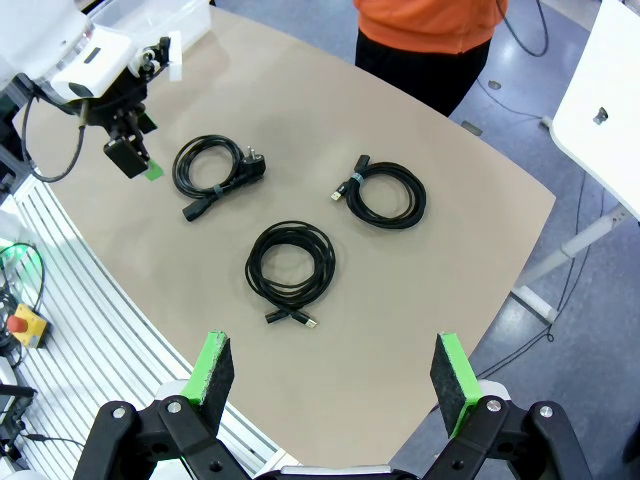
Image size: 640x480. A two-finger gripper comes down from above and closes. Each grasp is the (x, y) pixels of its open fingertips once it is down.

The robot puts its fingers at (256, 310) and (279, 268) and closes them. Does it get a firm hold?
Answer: Yes

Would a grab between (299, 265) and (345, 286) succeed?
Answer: Yes

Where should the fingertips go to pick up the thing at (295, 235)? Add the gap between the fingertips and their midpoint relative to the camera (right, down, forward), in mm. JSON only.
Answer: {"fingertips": [[248, 287], [284, 275]], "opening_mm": 55, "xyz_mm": [-79, 48, 516]}

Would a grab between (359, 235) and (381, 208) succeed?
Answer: Yes

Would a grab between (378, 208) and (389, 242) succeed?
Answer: Yes

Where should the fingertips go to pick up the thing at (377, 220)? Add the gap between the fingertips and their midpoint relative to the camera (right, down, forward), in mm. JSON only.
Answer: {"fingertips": [[384, 236], [400, 206]], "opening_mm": 57, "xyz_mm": [109, -41, 542]}

